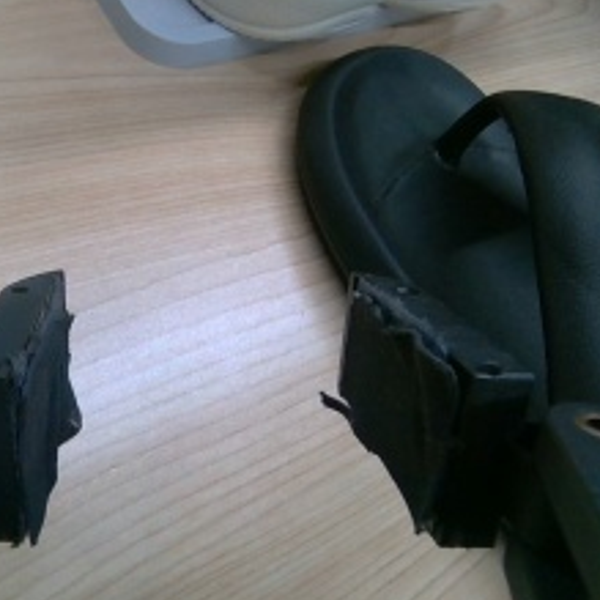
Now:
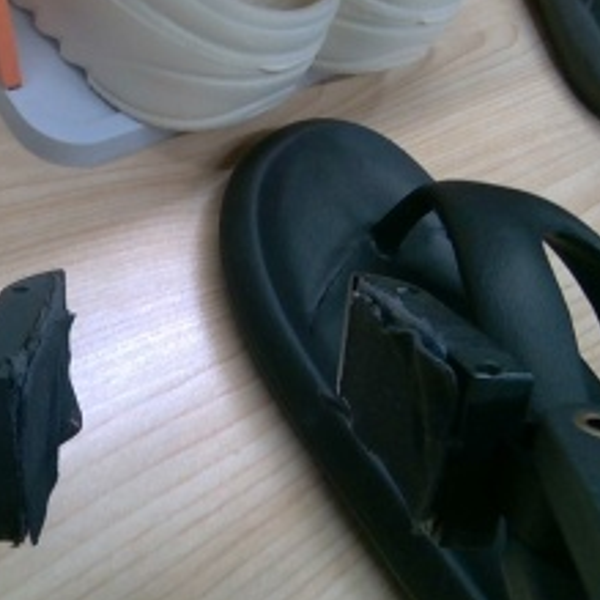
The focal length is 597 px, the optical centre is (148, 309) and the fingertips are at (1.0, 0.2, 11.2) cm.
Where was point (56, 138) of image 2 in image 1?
[157, 35]
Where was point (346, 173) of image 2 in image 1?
[413, 93]
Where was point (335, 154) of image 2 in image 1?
[404, 76]
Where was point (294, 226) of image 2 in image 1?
[364, 128]
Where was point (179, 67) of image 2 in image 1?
out of view
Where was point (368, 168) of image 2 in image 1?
[433, 90]
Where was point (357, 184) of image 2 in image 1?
[422, 103]
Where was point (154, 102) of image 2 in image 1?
[246, 10]
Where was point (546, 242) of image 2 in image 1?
out of view
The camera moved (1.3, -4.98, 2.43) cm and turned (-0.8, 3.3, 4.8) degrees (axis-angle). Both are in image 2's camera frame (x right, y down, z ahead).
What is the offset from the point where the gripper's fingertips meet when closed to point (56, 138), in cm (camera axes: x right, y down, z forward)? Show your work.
Same point in image 1: (157, 35)
Lens distortion: small
With the camera's turn undone = (157, 35) rotated by (0.8, -3.3, -4.8) degrees = (99, 26)
Parallax in y = 26 - 138 = -112 px
Pixels from centre = 26 - 309 = -283 px
Depth = (focal length * move down - pixels from centre * move ahead) / parallax = (597 * (-4.98) - (-283) * 2.43) / (-112) = (-2973.06 - (-687.69)) / (-112) = -2285.37 / (-112) = 20.4 cm
Right of the camera = (x - centre x) * depth / focal length = (56 - 148) * 20.4 / 597 = -3.1 cm
Down from the camera = (y - centre y) * depth / focal length = (138 - 309) * 20.4 / 597 = -5.8 cm
From the fingertips = (right, down, depth) - fingertips = (-3.1, -5.8, 20.4) - (1.0, 0.2, 11.2) = (-4.1, -6.0, 9.2) cm
Between the fingers? no
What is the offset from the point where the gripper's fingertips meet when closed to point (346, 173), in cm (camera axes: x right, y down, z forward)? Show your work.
Same point in image 1: (413, 93)
Lens distortion: small
With the camera's turn undone = (413, 93) rotated by (0.8, -3.3, -4.8) degrees = (355, 69)
Parallax in y = 69 - 173 = -104 px
Pixels from centre = 69 - 309 = -240 px
Depth = (focal length * move down - pixels from centre * move ahead) / parallax = (597 * (-4.98) - (-240) * 2.43) / (-104) = (-2973.06 - (-583.2)) / (-104) = -2389.86 / (-104) = 23.0 cm
Right of the camera = (x - centre x) * depth / focal length = (346 - 148) * 23.0 / 597 = 7.6 cm
Down from the camera = (y - centre y) * depth / focal length = (173 - 309) * 23.0 / 597 = -5.2 cm
From the fingertips = (right, down, depth) - fingertips = (7.6, -5.2, 23.0) - (1.0, 0.2, 11.2) = (6.6, -5.4, 11.8) cm
Between the fingers? no
